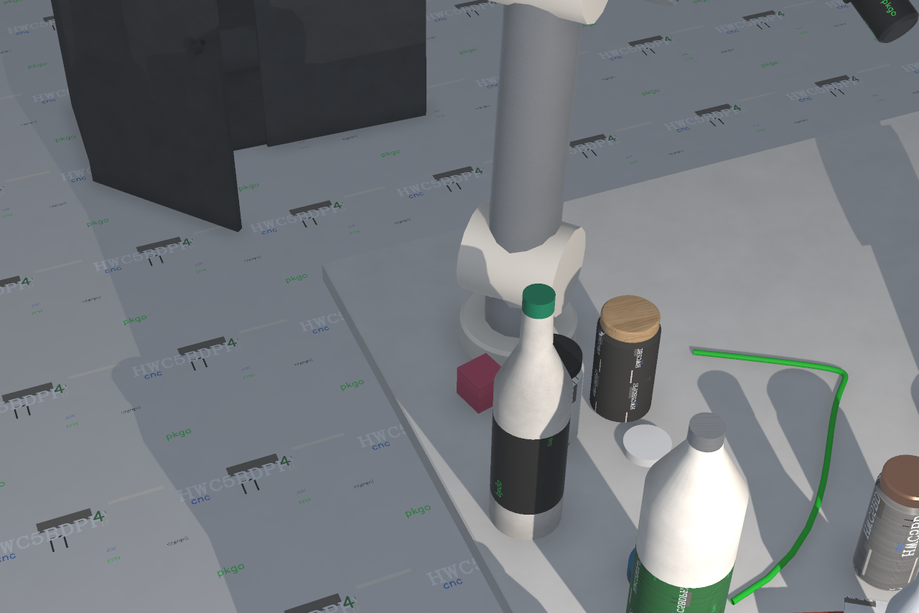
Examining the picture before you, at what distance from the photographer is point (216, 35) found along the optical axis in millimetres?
2598

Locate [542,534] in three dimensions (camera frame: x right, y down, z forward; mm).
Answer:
(85, 233, 1486)

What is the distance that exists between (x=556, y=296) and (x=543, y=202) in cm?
11.5

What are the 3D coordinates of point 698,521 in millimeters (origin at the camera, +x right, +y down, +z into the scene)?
(197, 177, 1199)

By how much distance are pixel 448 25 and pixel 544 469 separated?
224.6 cm

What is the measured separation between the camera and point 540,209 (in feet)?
5.090

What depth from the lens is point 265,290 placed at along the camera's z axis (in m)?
2.767

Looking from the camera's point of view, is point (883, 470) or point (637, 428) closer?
point (883, 470)

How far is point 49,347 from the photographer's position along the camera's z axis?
2.643m

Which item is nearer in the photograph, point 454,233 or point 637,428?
point 637,428

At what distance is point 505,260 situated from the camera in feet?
5.213

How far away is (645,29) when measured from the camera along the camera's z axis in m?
3.498

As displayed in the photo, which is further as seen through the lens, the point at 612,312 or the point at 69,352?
the point at 69,352

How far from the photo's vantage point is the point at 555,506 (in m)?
1.470

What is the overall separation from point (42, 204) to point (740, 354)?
68.98 inches

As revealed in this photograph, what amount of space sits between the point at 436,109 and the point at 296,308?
71.5 centimetres

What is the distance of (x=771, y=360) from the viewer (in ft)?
5.519

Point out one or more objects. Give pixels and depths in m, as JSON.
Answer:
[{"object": "cube", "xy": [477, 382], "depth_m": 1.600}]
